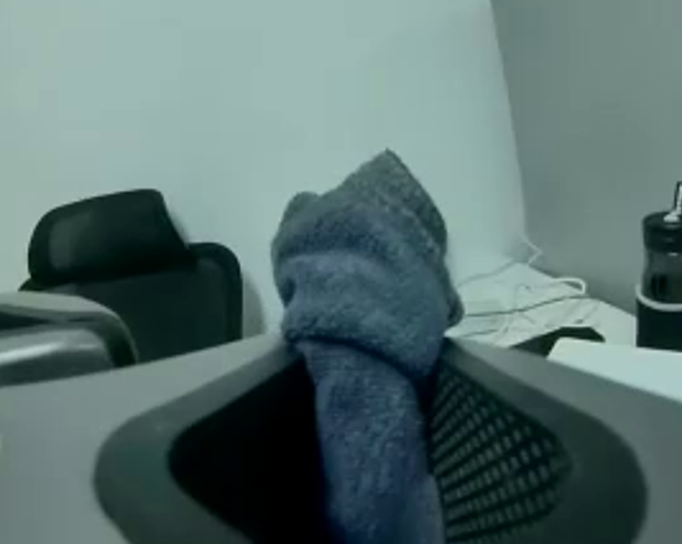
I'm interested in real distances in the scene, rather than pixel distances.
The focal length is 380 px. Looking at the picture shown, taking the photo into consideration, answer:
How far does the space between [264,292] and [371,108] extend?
0.505 metres

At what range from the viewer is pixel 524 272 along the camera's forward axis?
916 millimetres

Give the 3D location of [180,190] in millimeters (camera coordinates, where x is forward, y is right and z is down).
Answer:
(837, -366, -168)

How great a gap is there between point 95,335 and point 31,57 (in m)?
1.007

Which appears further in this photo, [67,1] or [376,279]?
[67,1]

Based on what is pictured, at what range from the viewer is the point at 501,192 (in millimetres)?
945

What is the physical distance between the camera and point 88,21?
0.680 m

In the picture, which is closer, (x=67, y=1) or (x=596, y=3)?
(x=596, y=3)

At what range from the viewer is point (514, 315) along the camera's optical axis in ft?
2.430

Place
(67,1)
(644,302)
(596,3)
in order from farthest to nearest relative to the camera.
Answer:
(67,1) > (596,3) > (644,302)

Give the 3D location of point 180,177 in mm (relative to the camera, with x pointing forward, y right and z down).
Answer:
(828, -366, -195)

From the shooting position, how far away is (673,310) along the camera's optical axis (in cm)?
38.1

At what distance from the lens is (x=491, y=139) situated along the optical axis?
0.895m

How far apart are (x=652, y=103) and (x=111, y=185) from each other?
1099 millimetres

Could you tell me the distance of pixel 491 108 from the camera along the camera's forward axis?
86.9 centimetres

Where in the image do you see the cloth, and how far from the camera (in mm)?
(363,343), 89 mm

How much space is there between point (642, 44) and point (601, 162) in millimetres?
238

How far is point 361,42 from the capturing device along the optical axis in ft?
2.542
